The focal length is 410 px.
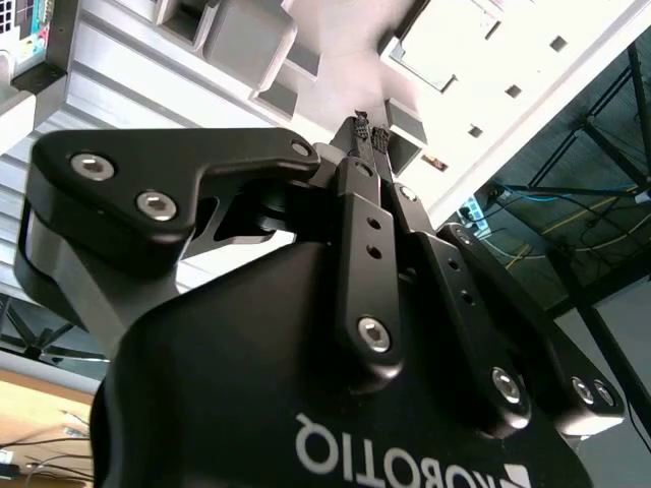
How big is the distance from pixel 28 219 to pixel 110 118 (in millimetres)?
288

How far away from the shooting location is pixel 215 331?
0.216 feet

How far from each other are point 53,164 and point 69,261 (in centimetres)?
1.9

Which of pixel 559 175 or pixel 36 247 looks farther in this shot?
pixel 559 175

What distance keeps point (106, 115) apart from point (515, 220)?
1.32 metres

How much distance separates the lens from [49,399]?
893mm

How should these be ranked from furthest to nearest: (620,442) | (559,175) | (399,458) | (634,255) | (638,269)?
(634,255), (559,175), (638,269), (620,442), (399,458)

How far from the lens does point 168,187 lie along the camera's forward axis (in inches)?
3.17

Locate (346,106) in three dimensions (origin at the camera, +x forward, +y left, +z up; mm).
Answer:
(310, -18, 105)

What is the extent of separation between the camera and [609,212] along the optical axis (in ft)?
4.38

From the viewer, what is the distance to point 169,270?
0.259ft

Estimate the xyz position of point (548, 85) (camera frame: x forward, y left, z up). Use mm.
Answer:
(300, -169, 118)

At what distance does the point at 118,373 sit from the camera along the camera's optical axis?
0.193ft

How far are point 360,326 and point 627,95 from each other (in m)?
1.38

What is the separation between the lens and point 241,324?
69 millimetres

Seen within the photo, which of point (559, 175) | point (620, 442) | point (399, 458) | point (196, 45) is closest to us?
point (399, 458)

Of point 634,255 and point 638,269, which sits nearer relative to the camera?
point 638,269

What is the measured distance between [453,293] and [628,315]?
133.3 centimetres

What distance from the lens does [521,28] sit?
0.28 meters

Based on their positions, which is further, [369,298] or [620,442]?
[620,442]

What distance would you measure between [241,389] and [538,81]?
327 millimetres

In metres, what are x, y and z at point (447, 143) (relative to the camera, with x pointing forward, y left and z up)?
(0.335, -0.103, 0.082)

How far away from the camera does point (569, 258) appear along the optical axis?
145.8 centimetres
